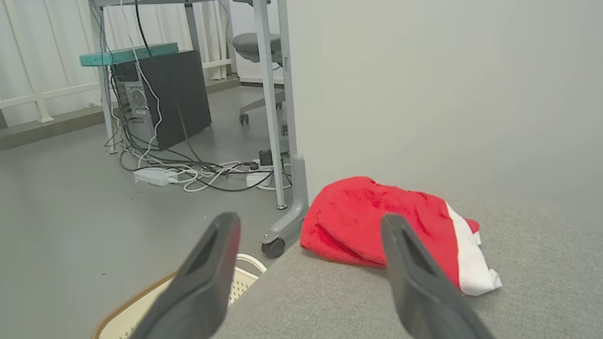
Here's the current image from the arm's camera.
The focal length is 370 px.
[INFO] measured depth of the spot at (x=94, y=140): 235.7 cm
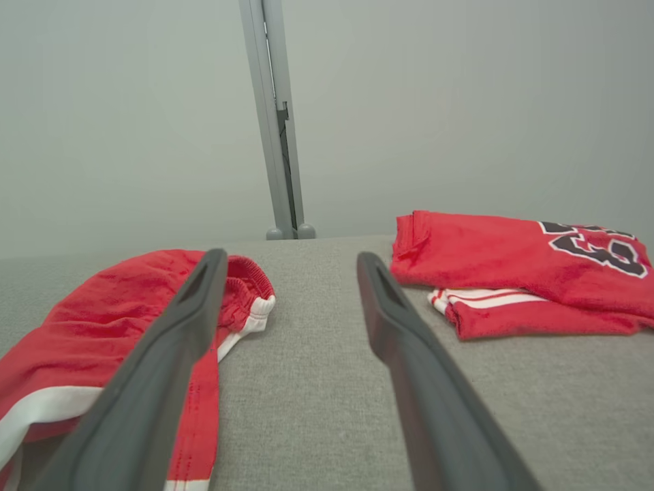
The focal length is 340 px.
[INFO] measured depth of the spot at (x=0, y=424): 14.7 cm
